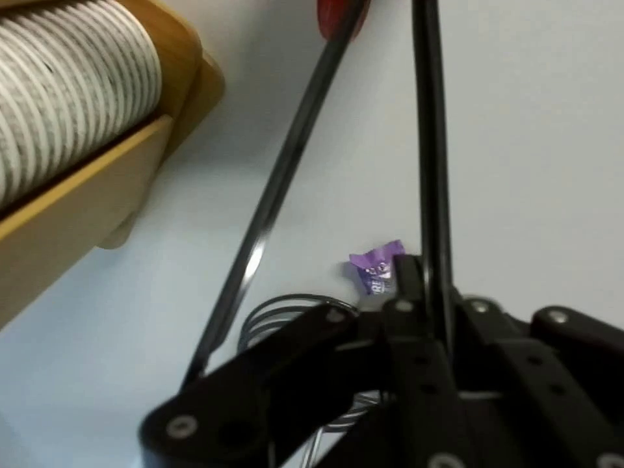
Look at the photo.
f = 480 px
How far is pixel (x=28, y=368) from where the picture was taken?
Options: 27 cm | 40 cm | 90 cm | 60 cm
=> 60 cm
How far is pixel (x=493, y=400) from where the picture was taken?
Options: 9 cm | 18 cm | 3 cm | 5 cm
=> 9 cm
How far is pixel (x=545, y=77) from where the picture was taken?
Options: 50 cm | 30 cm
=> 30 cm
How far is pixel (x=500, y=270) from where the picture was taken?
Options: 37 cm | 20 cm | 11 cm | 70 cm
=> 37 cm
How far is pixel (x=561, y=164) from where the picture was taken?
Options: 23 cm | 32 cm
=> 32 cm
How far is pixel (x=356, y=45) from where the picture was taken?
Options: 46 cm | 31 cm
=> 31 cm
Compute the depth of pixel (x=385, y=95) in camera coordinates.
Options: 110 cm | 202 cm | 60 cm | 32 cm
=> 32 cm
